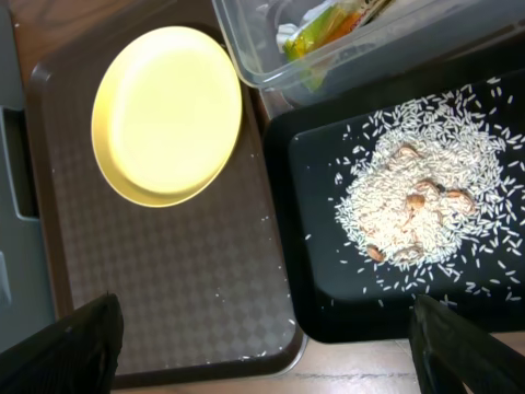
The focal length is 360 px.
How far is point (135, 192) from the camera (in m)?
0.38
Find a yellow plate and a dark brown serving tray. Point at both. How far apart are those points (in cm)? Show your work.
Yellow plate: at (166, 111), depth ~ 37.9 cm
Dark brown serving tray: at (185, 258), depth ~ 36.6 cm
Difference in the image plane ~ 15.7 cm
Depth difference = 37.9 - 36.6 = 1.3 cm
Total distance = sqrt(difference in the image plane**2 + depth difference**2) = sqrt(15.7**2 + 1.3**2) = 15.8 cm
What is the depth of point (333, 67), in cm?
24.9
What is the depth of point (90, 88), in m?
0.42
